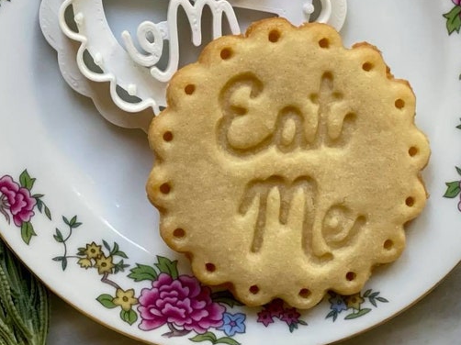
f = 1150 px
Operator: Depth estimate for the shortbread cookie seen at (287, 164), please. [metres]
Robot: 0.302 metres.
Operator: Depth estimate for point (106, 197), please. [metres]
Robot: 0.321 metres.
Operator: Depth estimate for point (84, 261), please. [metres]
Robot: 0.316 metres.
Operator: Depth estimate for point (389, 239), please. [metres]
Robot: 0.306 metres.
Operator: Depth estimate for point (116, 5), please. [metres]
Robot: 0.318 metres.
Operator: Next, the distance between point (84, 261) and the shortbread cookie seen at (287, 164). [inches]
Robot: 2.5 inches.
